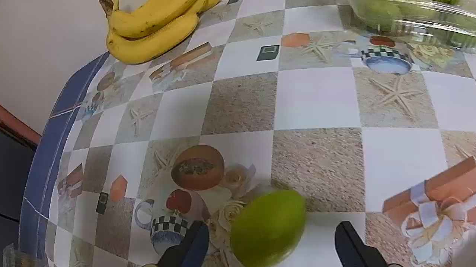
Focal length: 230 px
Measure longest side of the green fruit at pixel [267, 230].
About 5.3 centimetres
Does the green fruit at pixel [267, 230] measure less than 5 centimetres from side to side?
Yes
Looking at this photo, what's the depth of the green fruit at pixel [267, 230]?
About 12.0 centimetres
